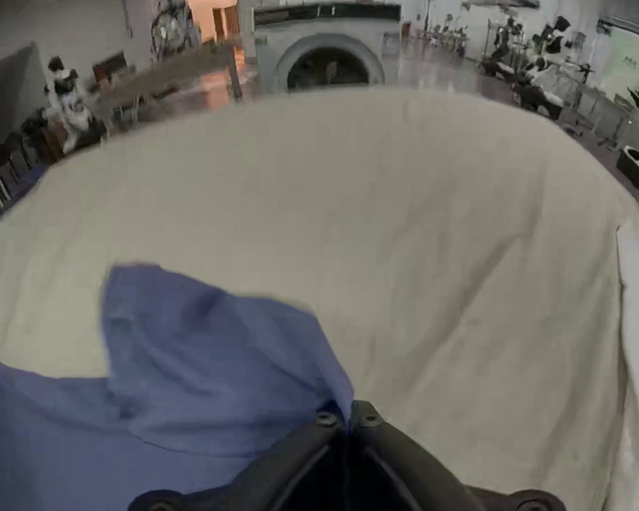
**Question:** How far is the surface at [498, 81] from me, looking through this camera? Use cm. Format: JSON
**Answer:** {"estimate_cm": 383.2}

**Question:** Does the surface at [248, 194] fall at a range of less than 20 centimeters from the camera? Format: JSON
**Answer:** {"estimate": false}

**Question:** Tell me the distance from the camera to the surface at [543, 413]. Use cm. Format: JSON
**Answer:** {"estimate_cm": 11.0}

**Question:** How far from the surface at [483, 106] is the surface at [491, 302]? Use cm. Format: JSON
**Answer:** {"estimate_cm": 56.6}

